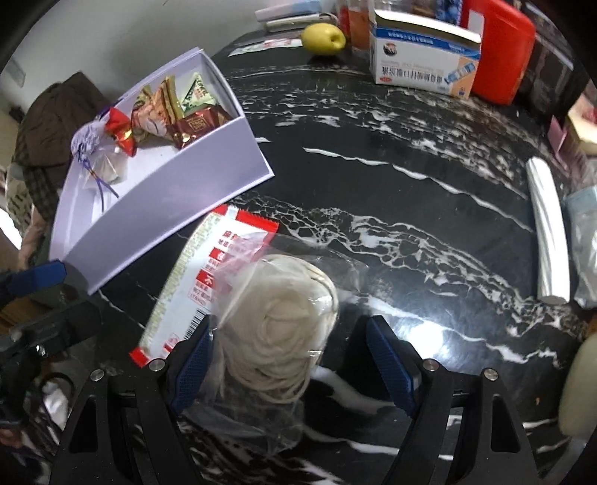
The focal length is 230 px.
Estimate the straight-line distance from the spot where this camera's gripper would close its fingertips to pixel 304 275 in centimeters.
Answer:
3.1

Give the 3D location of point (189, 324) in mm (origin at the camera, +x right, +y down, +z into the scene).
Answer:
(-64, 42, 126)

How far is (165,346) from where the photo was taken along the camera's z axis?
123 mm

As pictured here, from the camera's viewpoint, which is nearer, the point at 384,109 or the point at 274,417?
the point at 274,417

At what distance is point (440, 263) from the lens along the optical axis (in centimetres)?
12.0

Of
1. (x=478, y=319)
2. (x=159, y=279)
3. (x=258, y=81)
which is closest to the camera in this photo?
(x=478, y=319)

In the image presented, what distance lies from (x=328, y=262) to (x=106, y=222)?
152 millimetres

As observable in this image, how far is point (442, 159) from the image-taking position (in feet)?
0.466

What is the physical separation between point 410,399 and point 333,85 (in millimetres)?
262

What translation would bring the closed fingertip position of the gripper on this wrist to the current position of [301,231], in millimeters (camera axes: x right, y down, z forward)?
(3, -51, 14)

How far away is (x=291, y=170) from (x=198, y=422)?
0.624 ft

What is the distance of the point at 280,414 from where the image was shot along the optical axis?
10.9 centimetres

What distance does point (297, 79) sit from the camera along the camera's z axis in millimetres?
205

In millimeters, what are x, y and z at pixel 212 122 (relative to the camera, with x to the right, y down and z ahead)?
(-77, -124, 180)

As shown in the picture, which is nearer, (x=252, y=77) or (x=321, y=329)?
(x=321, y=329)

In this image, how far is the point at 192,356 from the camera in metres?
0.081

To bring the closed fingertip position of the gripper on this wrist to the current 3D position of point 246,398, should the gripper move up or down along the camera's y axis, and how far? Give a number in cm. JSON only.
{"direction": "down", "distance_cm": 4.8}

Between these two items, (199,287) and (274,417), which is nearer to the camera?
(274,417)

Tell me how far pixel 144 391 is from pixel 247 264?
86mm

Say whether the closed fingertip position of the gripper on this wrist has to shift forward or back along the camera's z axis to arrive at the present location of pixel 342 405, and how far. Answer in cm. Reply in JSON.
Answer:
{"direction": "back", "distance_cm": 2.3}

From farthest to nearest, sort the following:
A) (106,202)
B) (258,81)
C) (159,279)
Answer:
(258,81) > (106,202) > (159,279)

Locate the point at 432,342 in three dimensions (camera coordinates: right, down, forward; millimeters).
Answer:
(78, 50, 107)

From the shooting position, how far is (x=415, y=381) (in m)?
0.064

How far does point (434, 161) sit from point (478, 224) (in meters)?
0.058

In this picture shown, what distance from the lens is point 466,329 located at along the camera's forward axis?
104 mm

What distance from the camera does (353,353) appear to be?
0.115 m

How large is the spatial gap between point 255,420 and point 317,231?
0.123m
